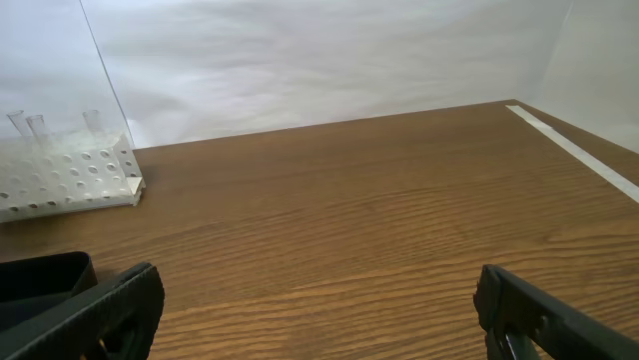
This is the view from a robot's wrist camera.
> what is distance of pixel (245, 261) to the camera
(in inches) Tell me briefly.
Pixel (245, 261) is at a depth of 13.3in.
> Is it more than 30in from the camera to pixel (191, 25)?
no
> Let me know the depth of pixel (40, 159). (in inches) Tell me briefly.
Looking through the camera, pixel (40, 159) is about 15.5in away.
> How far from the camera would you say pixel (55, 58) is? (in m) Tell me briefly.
Measured from the camera, pixel (55, 58) is 0.493m away.
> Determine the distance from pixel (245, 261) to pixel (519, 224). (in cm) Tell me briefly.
Pixel (519, 224) lies at a distance from pixel (245, 261) of about 30.4cm.
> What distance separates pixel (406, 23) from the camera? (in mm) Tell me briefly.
Pixel (406, 23) appears at a camera distance of 567mm.
